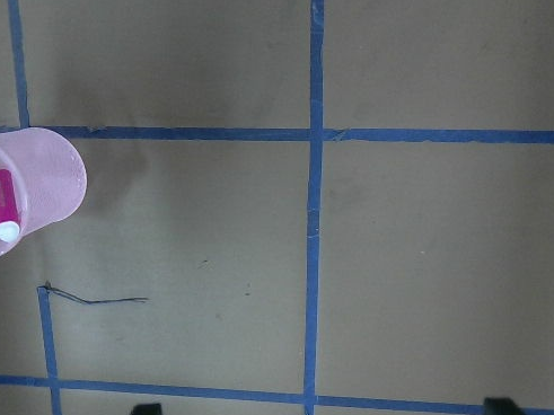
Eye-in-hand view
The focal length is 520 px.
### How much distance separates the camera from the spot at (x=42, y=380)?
0.506 m.

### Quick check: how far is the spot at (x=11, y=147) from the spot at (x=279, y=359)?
0.279 m.

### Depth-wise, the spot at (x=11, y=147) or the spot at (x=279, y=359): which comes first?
The spot at (x=11, y=147).

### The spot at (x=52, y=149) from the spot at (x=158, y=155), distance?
0.082 m.

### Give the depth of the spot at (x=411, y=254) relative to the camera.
0.436 m.

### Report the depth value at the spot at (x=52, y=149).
0.415 m.

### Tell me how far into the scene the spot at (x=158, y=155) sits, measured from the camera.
0.442 m.

